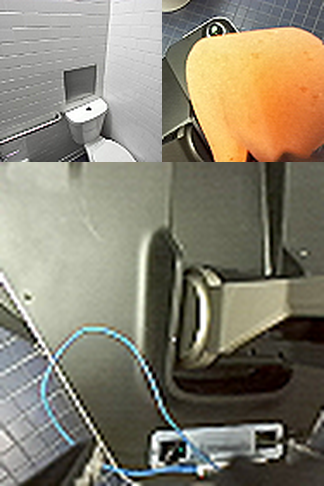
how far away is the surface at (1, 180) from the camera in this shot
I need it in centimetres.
~34.2 centimetres
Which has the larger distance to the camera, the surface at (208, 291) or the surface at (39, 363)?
the surface at (39, 363)
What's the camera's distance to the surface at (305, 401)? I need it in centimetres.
~51.6 centimetres
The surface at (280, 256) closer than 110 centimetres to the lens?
yes
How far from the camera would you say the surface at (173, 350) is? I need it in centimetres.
~38.8 centimetres
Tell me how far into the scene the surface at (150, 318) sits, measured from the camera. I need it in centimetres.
~39.7 centimetres
